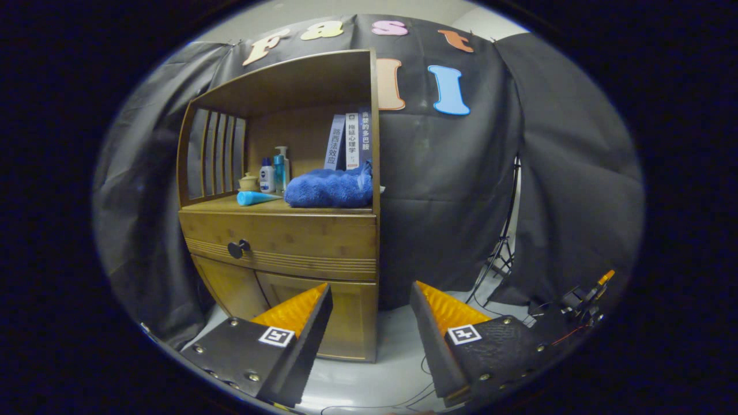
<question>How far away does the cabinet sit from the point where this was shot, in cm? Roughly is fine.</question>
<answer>31</answer>
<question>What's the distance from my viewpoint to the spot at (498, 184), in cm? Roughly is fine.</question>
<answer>70</answer>
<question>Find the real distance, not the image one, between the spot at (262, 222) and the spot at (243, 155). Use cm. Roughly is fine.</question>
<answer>52</answer>
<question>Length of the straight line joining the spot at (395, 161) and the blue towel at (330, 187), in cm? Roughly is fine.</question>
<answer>43</answer>
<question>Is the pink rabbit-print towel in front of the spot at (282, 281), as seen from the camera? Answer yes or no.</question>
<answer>Can't see any pink rabbit-print towel.</answer>
